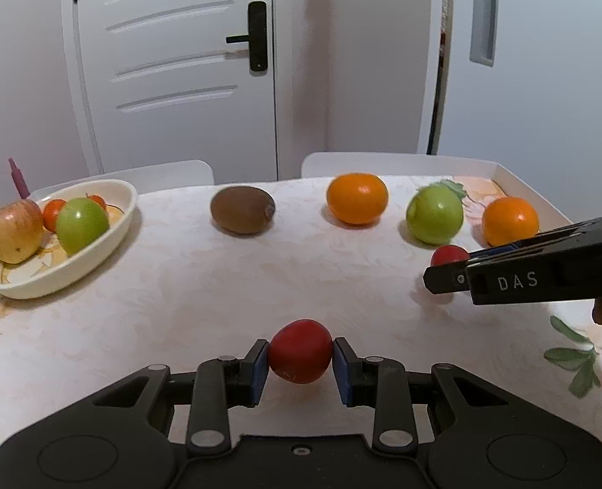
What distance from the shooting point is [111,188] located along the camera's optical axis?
330mm

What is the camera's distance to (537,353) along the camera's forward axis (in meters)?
0.171

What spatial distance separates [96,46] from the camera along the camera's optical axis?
0.872 m

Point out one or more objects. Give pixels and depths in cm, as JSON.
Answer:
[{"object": "cream floral-clothed bench", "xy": [203, 286], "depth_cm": 23.2}, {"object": "white panelled door", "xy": [169, 72], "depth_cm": 100.0}]

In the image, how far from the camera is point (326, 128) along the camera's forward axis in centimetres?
119.4

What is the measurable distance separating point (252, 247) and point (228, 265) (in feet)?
0.096

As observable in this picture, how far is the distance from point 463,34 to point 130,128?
1197 millimetres

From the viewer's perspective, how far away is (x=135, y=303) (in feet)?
0.710

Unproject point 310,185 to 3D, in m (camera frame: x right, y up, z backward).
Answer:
(0.011, 0.070, -0.369)

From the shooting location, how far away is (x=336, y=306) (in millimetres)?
216

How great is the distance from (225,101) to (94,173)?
65.1cm

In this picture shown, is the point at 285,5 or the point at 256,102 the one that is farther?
the point at 256,102

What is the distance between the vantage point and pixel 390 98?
523mm

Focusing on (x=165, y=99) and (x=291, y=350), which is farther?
(x=165, y=99)

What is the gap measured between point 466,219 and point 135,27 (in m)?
1.250

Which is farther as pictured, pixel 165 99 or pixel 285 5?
pixel 165 99

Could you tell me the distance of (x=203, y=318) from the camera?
8.10 inches

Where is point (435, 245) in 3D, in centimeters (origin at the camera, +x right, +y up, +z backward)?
(12.4, 0.1, -27.7)
